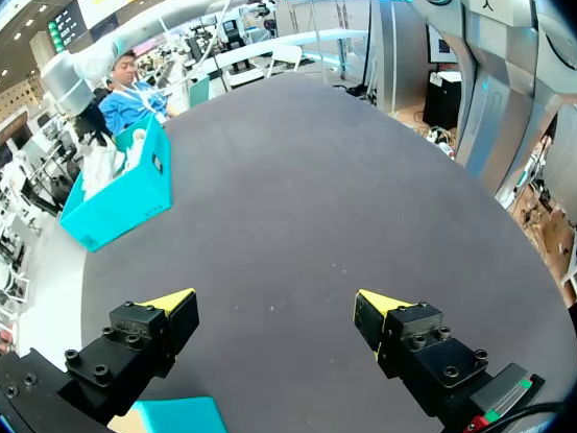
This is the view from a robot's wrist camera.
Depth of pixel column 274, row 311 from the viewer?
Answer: Approximately 11.7 inches
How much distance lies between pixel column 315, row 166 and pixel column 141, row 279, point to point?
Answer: Approximately 17.2 inches
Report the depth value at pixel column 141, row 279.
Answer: Approximately 14.2 inches
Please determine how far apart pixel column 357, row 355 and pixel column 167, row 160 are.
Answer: Approximately 26.0 inches
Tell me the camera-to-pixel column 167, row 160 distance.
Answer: Approximately 22.5 inches
